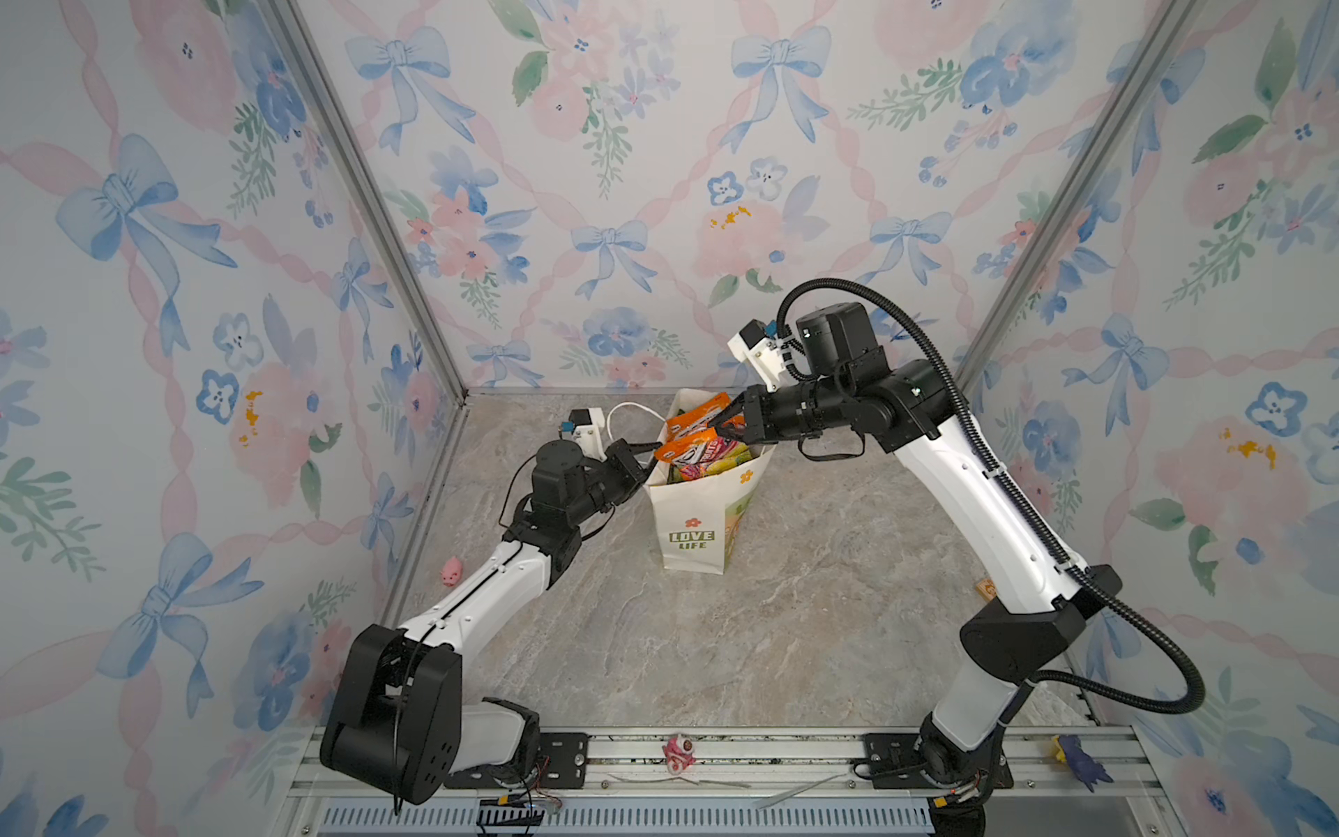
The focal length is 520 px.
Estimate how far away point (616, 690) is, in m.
0.820
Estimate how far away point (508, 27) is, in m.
0.736
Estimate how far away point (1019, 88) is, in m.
0.791
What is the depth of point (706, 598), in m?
0.918
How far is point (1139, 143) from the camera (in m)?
0.786
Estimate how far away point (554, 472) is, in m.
0.620
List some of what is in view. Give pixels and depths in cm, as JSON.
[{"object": "pink toy figure", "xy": [678, 751], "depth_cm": 72.0}, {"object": "aluminium base rail", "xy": [745, 782], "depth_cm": 74.0}, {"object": "purple toy figure", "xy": [1070, 751], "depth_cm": 74.8}]
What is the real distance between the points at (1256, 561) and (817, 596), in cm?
54.6
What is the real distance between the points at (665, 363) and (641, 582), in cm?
51.6
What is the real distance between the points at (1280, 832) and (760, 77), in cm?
116.3
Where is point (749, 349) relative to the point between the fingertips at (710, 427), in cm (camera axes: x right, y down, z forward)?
4.3, -9.1, -5.5
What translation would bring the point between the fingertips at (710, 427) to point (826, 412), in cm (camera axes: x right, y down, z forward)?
11.6, -1.2, -11.7
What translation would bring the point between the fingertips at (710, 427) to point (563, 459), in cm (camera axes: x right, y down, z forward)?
-18.3, 4.0, -3.4
